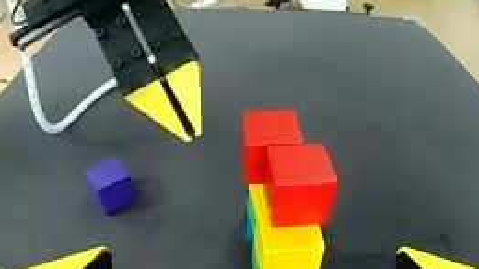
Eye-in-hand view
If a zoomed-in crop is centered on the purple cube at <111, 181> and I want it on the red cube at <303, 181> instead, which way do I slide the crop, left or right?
right
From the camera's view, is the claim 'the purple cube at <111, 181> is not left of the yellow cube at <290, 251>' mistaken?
yes
